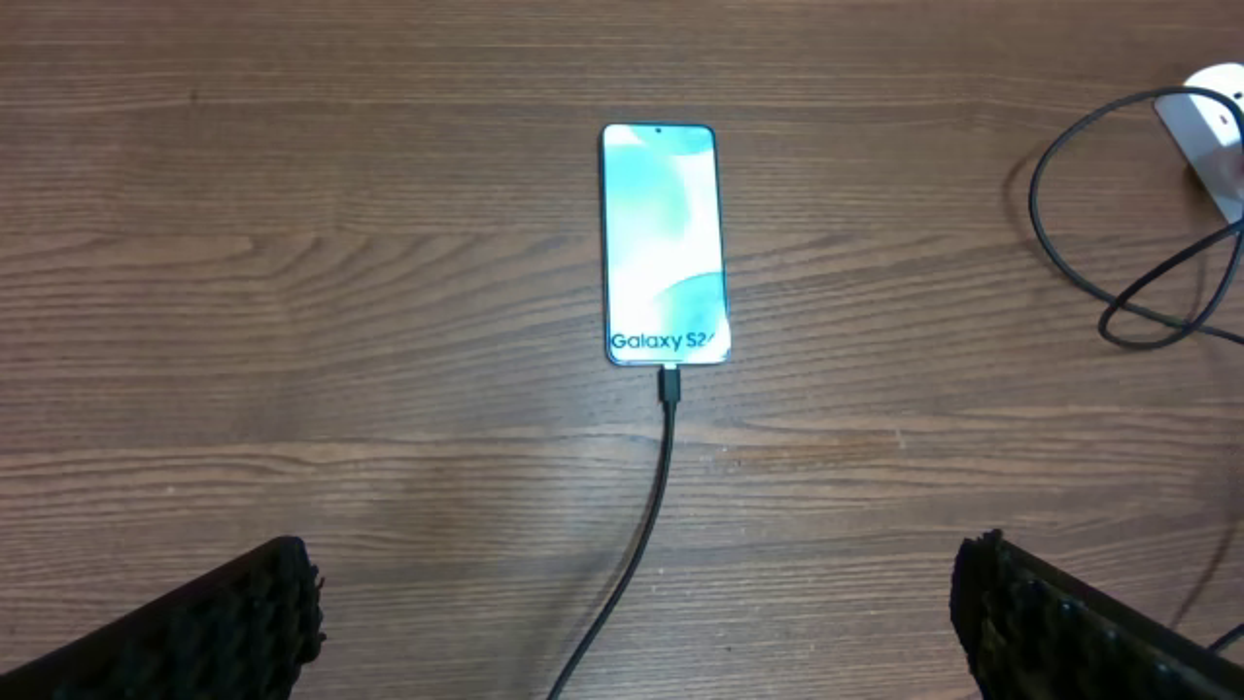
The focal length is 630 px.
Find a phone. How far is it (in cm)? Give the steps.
Pixel: (667, 304)
Opposite edges: (661, 125), (669, 362)
Size in the image = sqrt((669 - 661)^2 + (362 - 125)^2) = 237 px
Actual size ≈ 15.6 cm
Depth = focal length * actual size / size in the image = 630 * 15.6 / 237 = 41.5 cm
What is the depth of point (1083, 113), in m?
0.465
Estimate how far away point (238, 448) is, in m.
0.348
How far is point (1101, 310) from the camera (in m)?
0.433
